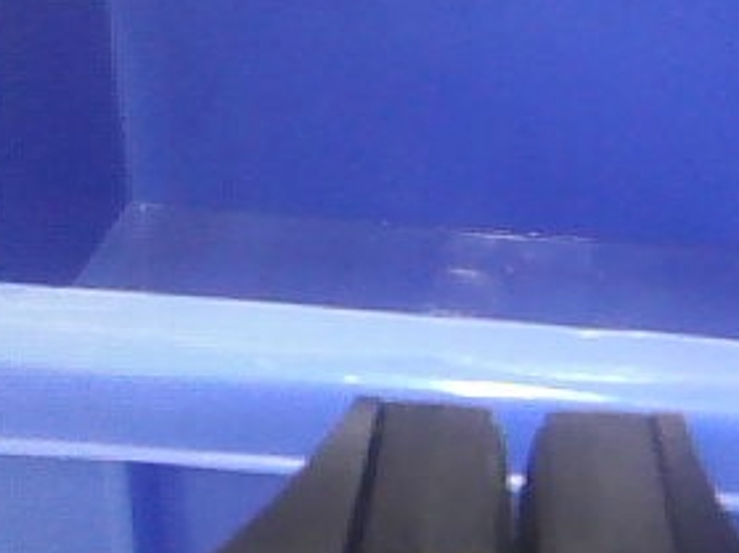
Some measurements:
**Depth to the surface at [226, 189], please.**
I'd say 52.8cm.

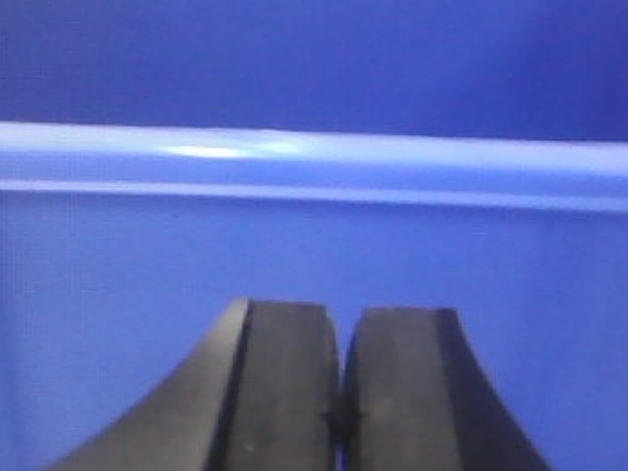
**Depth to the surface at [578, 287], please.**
I'd say 29.7cm.

